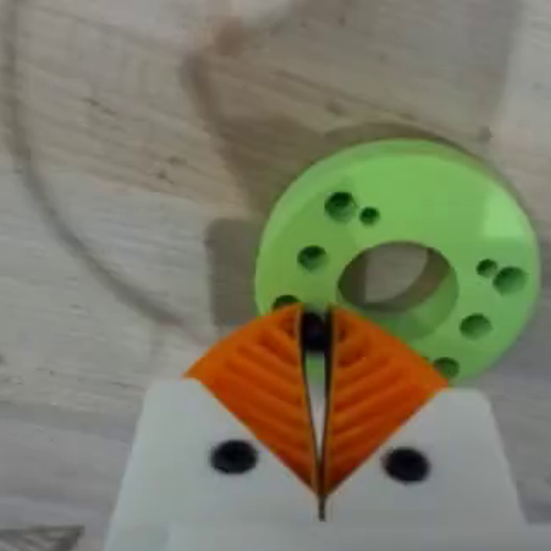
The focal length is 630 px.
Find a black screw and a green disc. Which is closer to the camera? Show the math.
Black screw: pixel (234, 457), depth ~ 14.2 cm
Green disc: pixel (402, 189), depth ~ 18.9 cm
Compare the depths: 14.2 < 18.9
Answer: black screw
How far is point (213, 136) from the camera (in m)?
0.193
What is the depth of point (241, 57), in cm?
18.1
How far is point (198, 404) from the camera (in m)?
0.155
